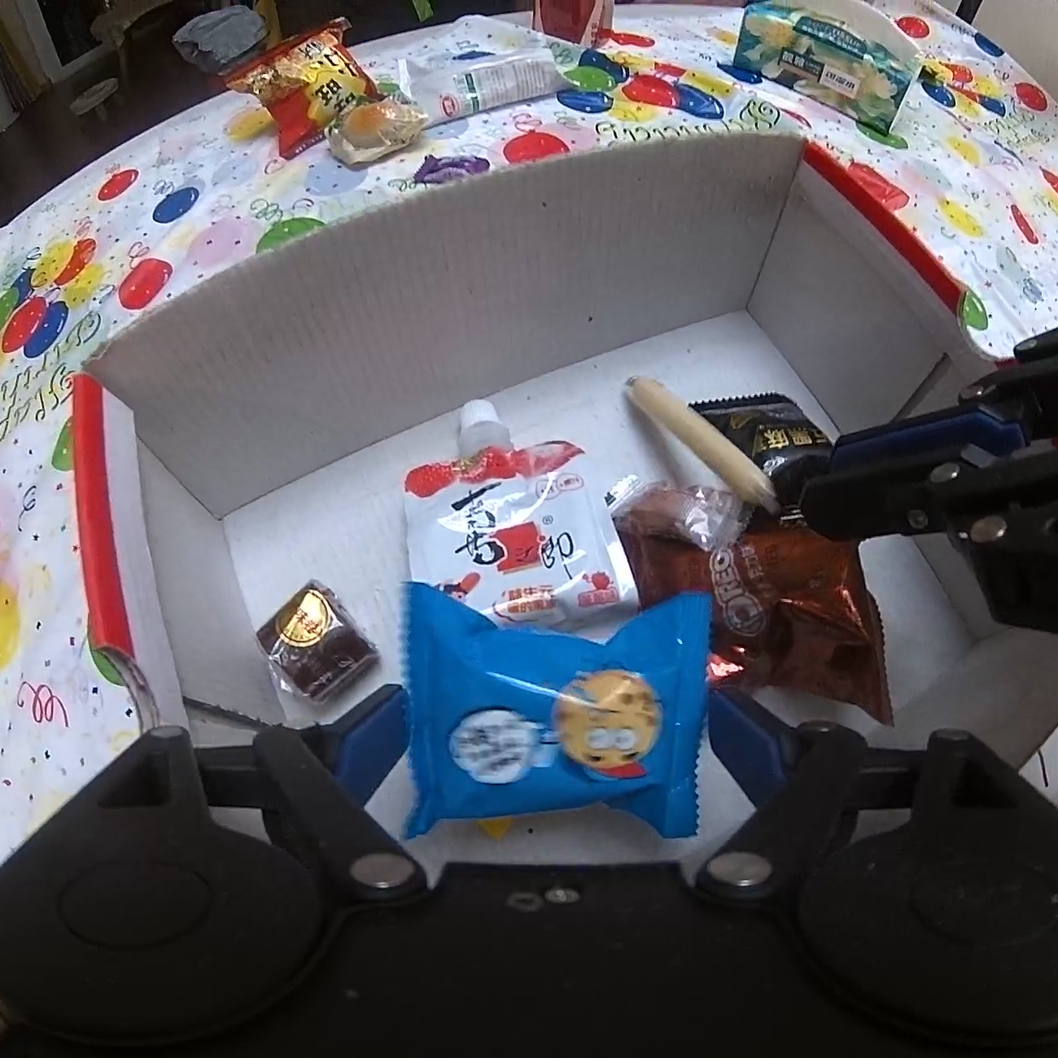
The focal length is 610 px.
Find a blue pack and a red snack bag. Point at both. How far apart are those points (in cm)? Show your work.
Blue pack: at (524, 721), depth: about 13.7 cm
Red snack bag: at (307, 82), depth: about 30.0 cm
Difference across the image: about 40.8 cm
Depth difference = 30.0 - 13.7 = 16.3 cm
Straight-line distance = sqrt(difference across the image^2 + depth difference^2) = sqrt(40.8^2 + 16.3^2) = 43.9 cm
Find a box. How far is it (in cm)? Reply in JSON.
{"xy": [836, 75], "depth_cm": 36.4}
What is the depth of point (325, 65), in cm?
30.3
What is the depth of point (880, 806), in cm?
7.7
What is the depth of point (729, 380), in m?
0.269
